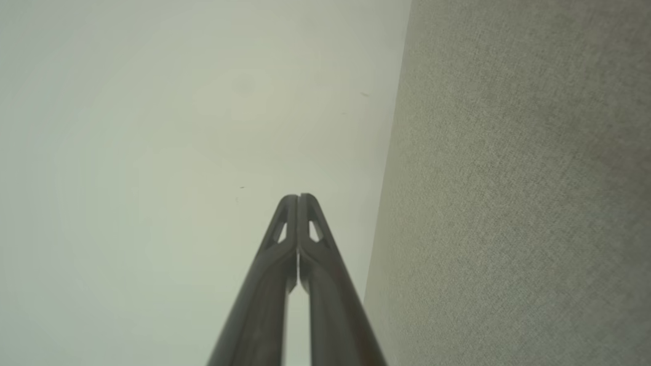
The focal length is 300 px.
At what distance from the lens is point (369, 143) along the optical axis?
0.584 meters

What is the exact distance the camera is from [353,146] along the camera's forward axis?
586 mm

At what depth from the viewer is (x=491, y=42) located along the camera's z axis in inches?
7.54

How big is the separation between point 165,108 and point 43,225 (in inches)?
14.60

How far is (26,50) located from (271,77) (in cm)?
37.6

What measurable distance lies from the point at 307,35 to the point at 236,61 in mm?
121

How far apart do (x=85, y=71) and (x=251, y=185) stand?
1.090 ft

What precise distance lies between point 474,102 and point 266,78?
378mm

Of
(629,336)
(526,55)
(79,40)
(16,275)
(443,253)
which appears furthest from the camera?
(16,275)

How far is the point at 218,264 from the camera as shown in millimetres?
659

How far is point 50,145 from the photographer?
49.8cm

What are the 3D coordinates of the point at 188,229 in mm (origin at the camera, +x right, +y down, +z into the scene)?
(-287, 96, 612)

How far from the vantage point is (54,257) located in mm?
606

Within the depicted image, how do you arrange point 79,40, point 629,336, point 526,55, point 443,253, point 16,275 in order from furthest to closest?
point 16,275, point 79,40, point 443,253, point 526,55, point 629,336

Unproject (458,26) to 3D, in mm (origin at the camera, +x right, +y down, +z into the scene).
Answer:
(99, -118, 232)

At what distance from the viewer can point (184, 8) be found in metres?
0.446

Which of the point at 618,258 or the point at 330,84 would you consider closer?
the point at 618,258

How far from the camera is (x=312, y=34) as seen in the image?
18.86 inches

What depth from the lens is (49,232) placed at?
57.8cm

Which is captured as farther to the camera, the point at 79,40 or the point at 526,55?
the point at 79,40

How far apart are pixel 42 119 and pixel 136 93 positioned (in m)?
0.168

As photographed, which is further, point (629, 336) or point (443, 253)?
point (443, 253)

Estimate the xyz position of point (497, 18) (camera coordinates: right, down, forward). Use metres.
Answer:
(0.103, -0.099, 0.186)
